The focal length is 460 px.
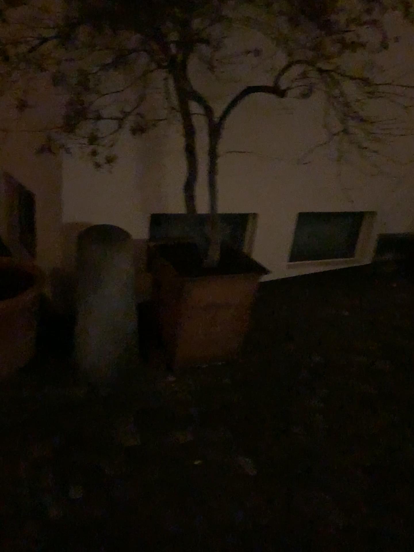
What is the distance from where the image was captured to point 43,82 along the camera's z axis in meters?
1.72

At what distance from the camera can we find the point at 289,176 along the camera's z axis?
9.86ft

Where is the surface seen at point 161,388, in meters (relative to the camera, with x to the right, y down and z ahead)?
(-0.23, 0.60, 2.33)

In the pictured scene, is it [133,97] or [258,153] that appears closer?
[133,97]

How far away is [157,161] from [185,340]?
1.02 m

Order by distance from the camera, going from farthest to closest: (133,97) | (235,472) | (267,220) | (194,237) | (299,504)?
(267,220) > (194,237) > (133,97) > (235,472) > (299,504)

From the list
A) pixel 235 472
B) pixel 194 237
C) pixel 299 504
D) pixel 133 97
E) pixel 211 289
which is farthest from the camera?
pixel 194 237

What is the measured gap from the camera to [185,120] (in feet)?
6.43

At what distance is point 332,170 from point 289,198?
0.38 m

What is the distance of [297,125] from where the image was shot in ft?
9.27

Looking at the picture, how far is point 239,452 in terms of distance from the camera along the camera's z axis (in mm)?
1919

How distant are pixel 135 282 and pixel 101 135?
29.0 inches

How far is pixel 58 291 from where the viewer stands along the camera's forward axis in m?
2.59

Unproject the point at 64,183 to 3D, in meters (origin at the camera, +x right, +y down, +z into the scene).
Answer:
(-0.75, -0.46, 2.42)

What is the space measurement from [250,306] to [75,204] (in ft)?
4.01

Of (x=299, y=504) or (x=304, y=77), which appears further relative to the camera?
(x=304, y=77)

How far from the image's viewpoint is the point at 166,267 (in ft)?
7.75

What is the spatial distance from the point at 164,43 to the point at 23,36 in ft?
1.76

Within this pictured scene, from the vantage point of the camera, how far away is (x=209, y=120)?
210 cm

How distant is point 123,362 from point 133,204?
87 centimetres

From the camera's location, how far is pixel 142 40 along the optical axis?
1.94 meters

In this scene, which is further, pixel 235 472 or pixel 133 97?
pixel 133 97

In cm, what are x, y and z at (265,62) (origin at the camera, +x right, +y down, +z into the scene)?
(26, -91, 200)
